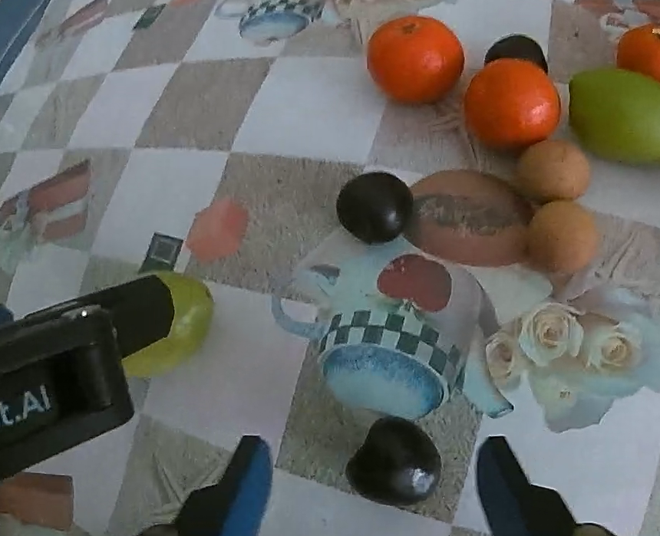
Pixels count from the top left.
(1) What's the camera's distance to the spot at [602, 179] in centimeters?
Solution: roughly 16.3 cm
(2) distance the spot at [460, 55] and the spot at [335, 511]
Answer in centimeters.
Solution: roughly 18.4 cm
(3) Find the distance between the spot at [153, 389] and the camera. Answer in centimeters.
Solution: roughly 18.8 cm
